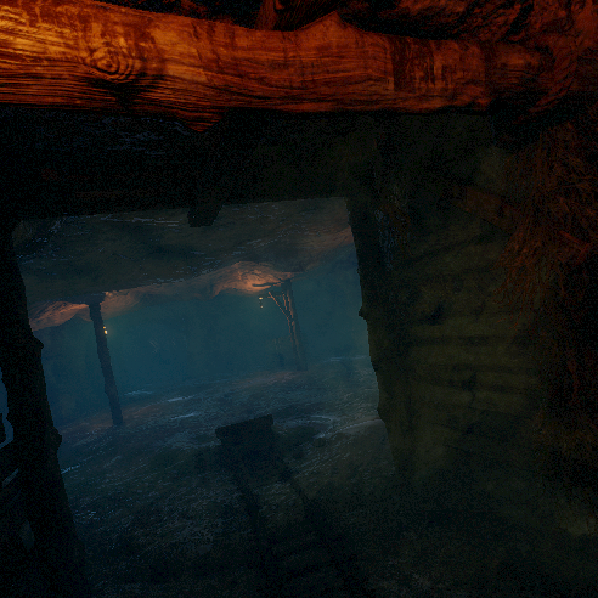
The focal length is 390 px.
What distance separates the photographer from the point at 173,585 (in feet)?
13.3

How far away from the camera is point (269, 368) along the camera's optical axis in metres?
23.3

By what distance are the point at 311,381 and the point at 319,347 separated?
9845 millimetres

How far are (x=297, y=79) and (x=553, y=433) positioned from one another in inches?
121

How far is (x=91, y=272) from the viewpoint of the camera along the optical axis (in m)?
9.36

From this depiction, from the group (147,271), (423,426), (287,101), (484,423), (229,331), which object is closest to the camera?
(287,101)

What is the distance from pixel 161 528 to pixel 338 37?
19.4ft

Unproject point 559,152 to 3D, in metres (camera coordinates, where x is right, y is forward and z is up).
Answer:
(1.74, 2.74, 0.97)

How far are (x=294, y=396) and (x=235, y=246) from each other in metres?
5.92

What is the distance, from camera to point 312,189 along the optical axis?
4769mm

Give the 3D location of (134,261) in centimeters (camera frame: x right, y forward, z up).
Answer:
(-407, 961, 88)

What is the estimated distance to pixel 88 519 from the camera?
613cm

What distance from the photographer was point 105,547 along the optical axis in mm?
5094

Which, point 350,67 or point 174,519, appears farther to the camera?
point 174,519

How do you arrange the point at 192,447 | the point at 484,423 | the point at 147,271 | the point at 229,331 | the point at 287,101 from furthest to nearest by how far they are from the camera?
the point at 229,331
the point at 147,271
the point at 192,447
the point at 484,423
the point at 287,101

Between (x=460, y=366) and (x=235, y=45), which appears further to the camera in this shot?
(x=460, y=366)

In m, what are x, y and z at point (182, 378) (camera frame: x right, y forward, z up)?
(-8.44, 27.68, -5.87)

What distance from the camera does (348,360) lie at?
20086 mm

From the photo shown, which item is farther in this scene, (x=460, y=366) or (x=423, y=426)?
(x=423, y=426)

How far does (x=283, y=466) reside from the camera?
6.65 meters

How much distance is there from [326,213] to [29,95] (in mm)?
7655

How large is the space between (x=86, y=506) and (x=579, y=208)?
8.21m

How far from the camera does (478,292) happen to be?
428 centimetres
